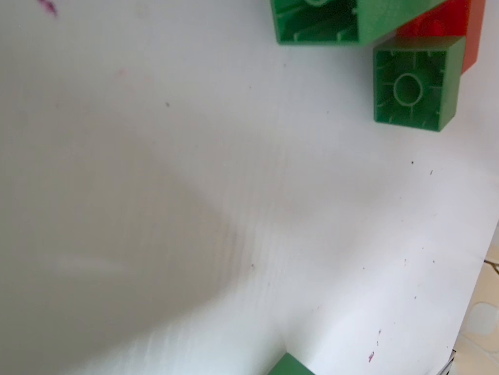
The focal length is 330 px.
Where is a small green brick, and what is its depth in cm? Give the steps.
Location: (417, 65)
Edges: (374, 83), (459, 83)
Size in the image = 459 − 374 = 85 px
Actual size ≈ 3.5 cm
Depth = focal length × actual size ÷ size in the image = 330 × 3.5 ÷ 85 = 13.6 cm
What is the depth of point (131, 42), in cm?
7.1
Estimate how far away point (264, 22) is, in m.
0.095
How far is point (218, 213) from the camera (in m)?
0.103
